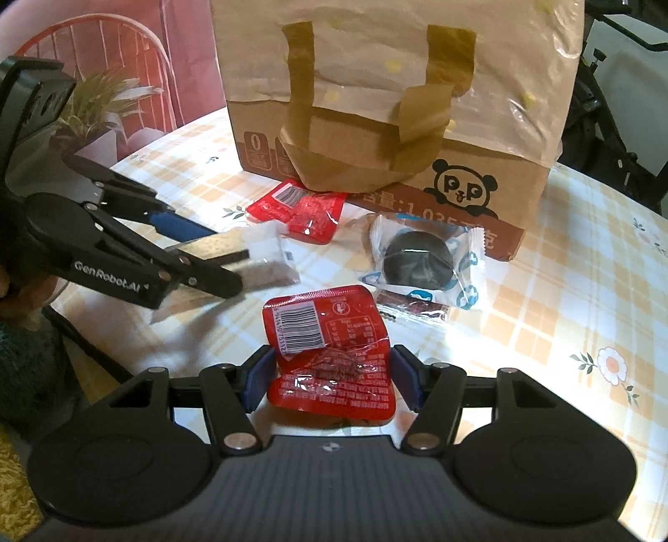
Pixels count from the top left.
The checked floral tabletop at (564, 300) lies at roughly 7 inches from the camera.
The distance from the camera to the white-wrapped dark round cake at (420, 263) is 7 inches.
The straight-line distance between the checked floral tabletop at (564, 300) and the white-wrapped dark round cake at (420, 263) is 5 inches.
The 3D distance between the surface at (321, 516) and the red foil snack packet at (330, 355) comes to 4 inches.
The red foil snack packet at (330, 355) lies at roughly 6 inches from the camera.
In the real scene, the surface at (431, 74) and the surface at (443, 287) are separated by 5 inches, point to point.
The picture puts the surface at (329, 223) at a depth of 9 inches.
